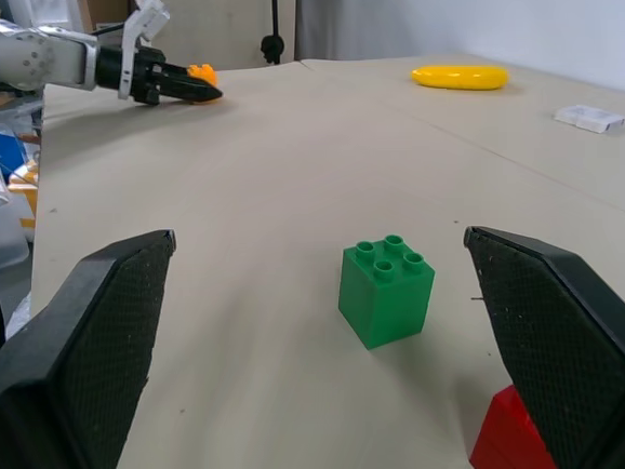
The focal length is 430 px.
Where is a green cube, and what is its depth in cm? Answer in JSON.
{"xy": [386, 284], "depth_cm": 18.5}
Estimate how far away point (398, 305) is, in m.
0.19
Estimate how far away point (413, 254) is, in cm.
20.0
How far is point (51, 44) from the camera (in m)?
0.44
